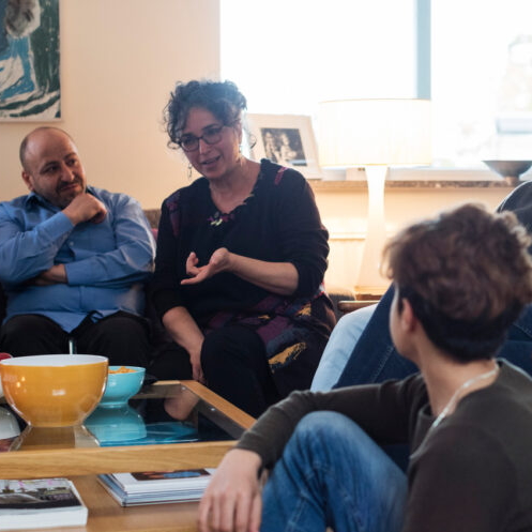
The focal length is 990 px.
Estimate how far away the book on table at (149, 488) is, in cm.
163.3
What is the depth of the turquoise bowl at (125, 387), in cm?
200.0
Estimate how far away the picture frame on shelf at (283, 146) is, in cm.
391.6
